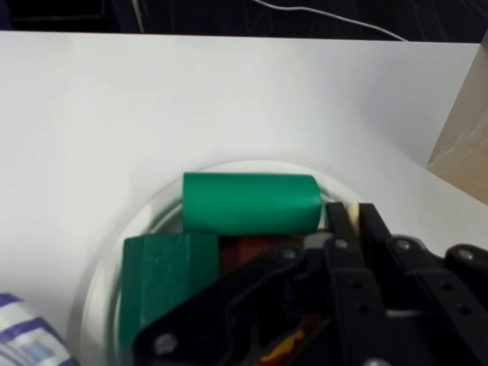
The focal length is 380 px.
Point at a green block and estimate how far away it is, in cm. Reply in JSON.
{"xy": [169, 261], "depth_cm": 14.7}
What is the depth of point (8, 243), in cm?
17.9
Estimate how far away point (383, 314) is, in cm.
8.8
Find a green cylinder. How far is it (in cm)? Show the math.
Position in the image: (238, 204)
Edge pixels: (183, 203), (320, 205)
Size in pixels = √((320 - 183)² + (205 - 203)²) = 137 px
True size ≈ 6.0 cm
Distance from the camera = focal length · true size / size in pixels = 380 · 6.0 / 137 = 16.6 cm
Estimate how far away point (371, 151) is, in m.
0.230
